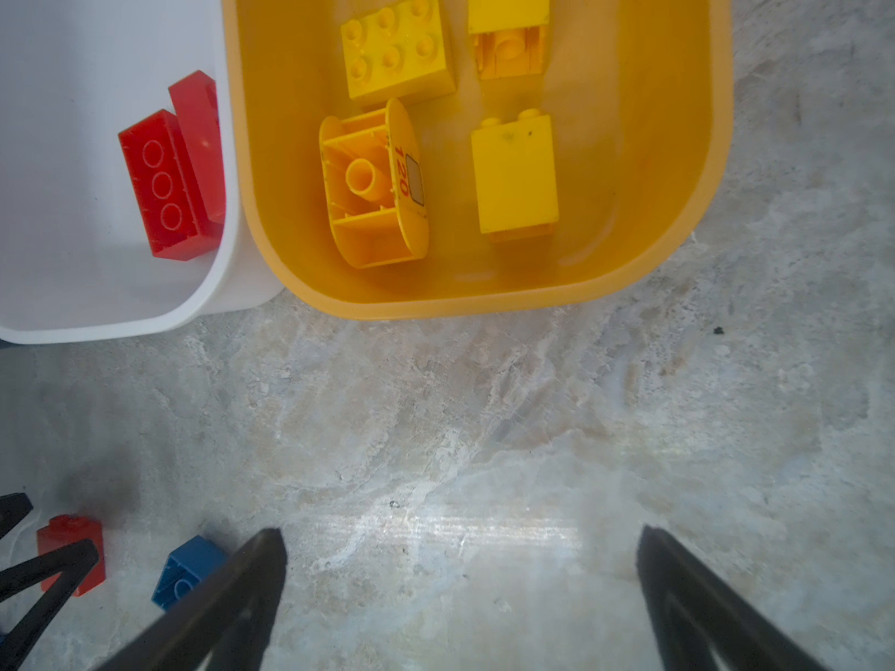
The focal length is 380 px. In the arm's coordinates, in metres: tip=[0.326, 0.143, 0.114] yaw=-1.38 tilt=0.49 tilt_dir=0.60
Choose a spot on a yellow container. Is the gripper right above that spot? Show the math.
Yellow container: pixel (633, 89)
Spot straight below the gripper: (501, 435)
Gap right in the picture ≈ 0.059 m
Gap up in the picture ≈ 0.149 m
Picture right, in the arm's axes = (cos(yaw), sin(yaw)) = (cos(-1.38), sin(-1.38)) = (0.190, -0.982)
Picture up, in the arm's axes = (-sin(yaw), cos(yaw)) = (0.982, 0.190)
Move = gap right × picture right + gap up × picture up = 0.059 × (0.190, -0.982) + 0.149 × (0.982, 0.190) = (0.158, -0.030) m
New position = tip + move = (0.326, 0.143) + (0.158, -0.030) = (0.484, 0.113) m
Length of the move = √(0.158² + (-0.030)²) = 0.161 m
Lined up (within 0.02 m)? 0.161 ≥ 0.02, so no
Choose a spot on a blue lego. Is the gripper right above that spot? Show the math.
Blue lego: pixel (197, 557)
Spot straight below the gripper: (501, 435)
Gap right in the picture ≈ -0.172 m
Gap up in the picture ≈ -0.072 m
Picture right, in the arm's axes = (cos(yaw), sin(yaw)) = (cos(-1.38), sin(-1.38)) = (0.190, -0.982)
Picture up, in the arm's axes = (-sin(yaw), cos(yaw)) = (0.982, 0.190)
Move = gap right × picture right + gap up × picture up = -0.172 × (0.190, -0.982) + (-0.072) × (0.982, 0.190) = (-0.103, 0.155) m
New position = tip + move = (0.326, 0.143) + (-0.103, 0.155) = (0.223, 0.298) m
Length of the move = √((-0.103)² + 0.155²) = 0.186 m
Lined up (within 0.02 m)? 0.186 ≥ 0.02, so no
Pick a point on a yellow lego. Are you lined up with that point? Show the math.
Yellow lego: pixel (398, 64)
Spot straight below the gripper: (501, 435)
Gap right in the picture ≈ -0.041 m
Gap up in the picture ≈ 0.161 m
Picture right, in the arm's axes = (cos(yaw), sin(yaw)) = (cos(-1.38), sin(-1.38)) = (0.190, -0.982)
Picture up, in the arm's axes = (-sin(yaw), cos(yaw)) = (0.982, 0.190)
Move = gap right × picture right + gap up × picture up = -0.041 × (0.190, -0.982) + 0.161 × (0.982, 0.190) = (0.150, 0.071) m
New position = tip + move = (0.326, 0.143) + (0.150, 0.071) = (0.476, 0.214) m
Length of the move = √(0.150² + 0.071²) = 0.166 m
Lined up (within 0.02 m)? 0.166 ≥ 0.02, so no
